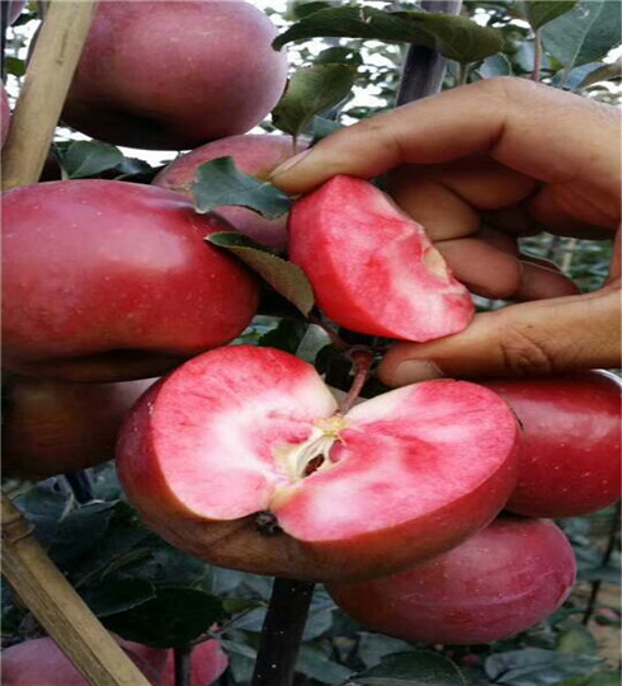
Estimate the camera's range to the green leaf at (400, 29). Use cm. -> The green leaf at (400, 29) appears at a camera distance of 38.1 cm.
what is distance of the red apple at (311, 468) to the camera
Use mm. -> Along the camera's viewing axis, the red apple at (311, 468) is 343 mm out.
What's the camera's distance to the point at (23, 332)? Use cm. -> The distance from the camera to the point at (23, 332) is 33.4 cm.
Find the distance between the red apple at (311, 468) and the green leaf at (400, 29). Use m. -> The real-world distance between the red apple at (311, 468) and the green leaf at (400, 29) is approximately 0.117 m.
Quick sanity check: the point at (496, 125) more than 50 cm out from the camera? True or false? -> false
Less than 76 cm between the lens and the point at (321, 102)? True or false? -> true
